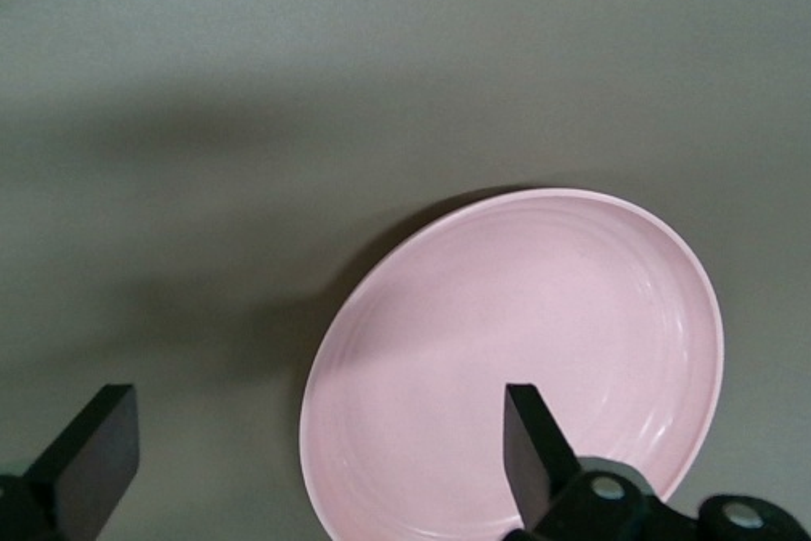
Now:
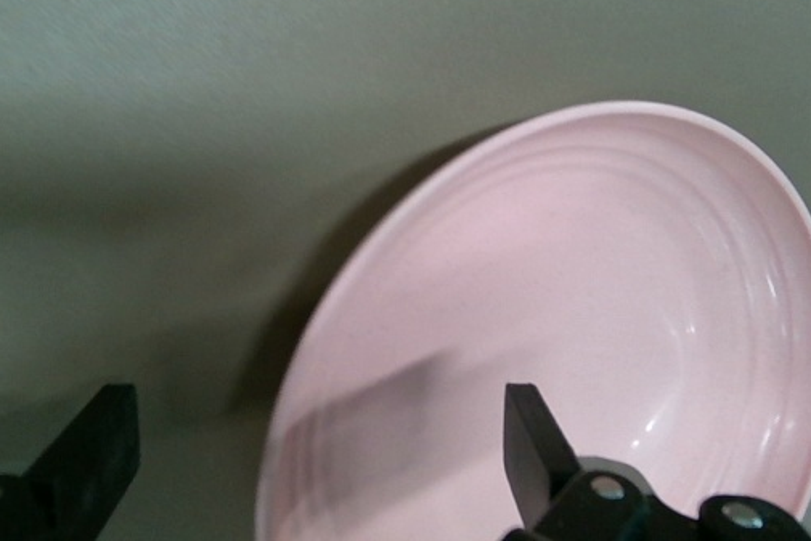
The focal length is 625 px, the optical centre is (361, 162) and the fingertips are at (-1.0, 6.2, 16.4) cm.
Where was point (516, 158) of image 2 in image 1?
[501, 211]
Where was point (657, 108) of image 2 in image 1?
[613, 200]
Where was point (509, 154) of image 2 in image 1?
[498, 209]
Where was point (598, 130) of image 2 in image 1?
[562, 202]
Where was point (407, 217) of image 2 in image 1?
[417, 244]
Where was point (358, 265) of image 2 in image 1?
[382, 269]
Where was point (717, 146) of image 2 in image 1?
[654, 231]
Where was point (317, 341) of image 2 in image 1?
[349, 317]
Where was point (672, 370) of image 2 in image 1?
[602, 368]
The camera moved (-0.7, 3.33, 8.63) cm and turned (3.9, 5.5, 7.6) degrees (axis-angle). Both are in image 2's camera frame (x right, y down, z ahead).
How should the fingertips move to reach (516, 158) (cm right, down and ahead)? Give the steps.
In image 1: (501, 211)
Lens distortion: small
With the camera's turn undone = (501, 211) rotated by (-3.9, -5.5, -7.6) degrees = (448, 238)
Parallax in y = 238 - 158 = 80 px
Pixels from centre = 238 - 162 = 76 px
Depth = (focal length * move down - pixels from centre * move ahead) / parallax = (625 * 3.33 - 76 * 8.63) / 80 = (2081.25 - 655.88) / 80 = 1425.37 / 80 = 17.8 cm
Right of the camera = (x - centre x) * depth / focal length = (516 - 361) * 17.8 / 625 = 4.4 cm
Down from the camera = (y - centre y) * depth / focal length = (158 - 162) * 17.8 / 625 = -0.1 cm
From the fingertips = (right, down, depth) - fingertips = (4.4, -0.1, 17.8) - (-1.0, 6.2, 16.4) = (5.4, -6.3, 1.4) cm
Would closing now pinch that exact spot? no
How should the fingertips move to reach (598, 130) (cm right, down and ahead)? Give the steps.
In image 1: (562, 202)
Lens distortion: small
With the camera's turn undone = (562, 202) rotated by (-3.9, -5.5, -7.6) degrees = (505, 221)
Parallax in x = 505 - 598 = -93 px
Pixels from centre = 505 - 361 = 144 px
Depth = (focal length * move right - pixels from centre * move ahead) / parallax = (625 * (-0.7) - 144 * 8.63) / (-93) = (-437.5 - 1242.72) / (-93) = -1680.22 / (-93) = 18.1 cm
Right of the camera = (x - centre x) * depth / focal length = (598 - 361) * 18.1 / 625 = 6.9 cm
Down from the camera = (y - centre y) * depth / focal length = (130 - 162) * 18.1 / 625 = -0.9 cm
From the fingertips = (right, down, depth) - fingertips = (6.9, -0.9, 18.1) - (-1.0, 6.2, 16.4) = (7.9, -7.1, 1.7) cm
Would closing now pinch that exact spot? no
